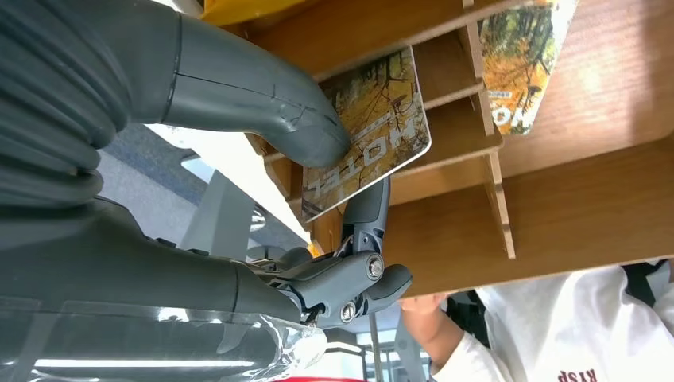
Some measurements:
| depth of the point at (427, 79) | 12 cm |
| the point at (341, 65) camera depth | 11 cm |
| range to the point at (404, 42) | 11 cm |
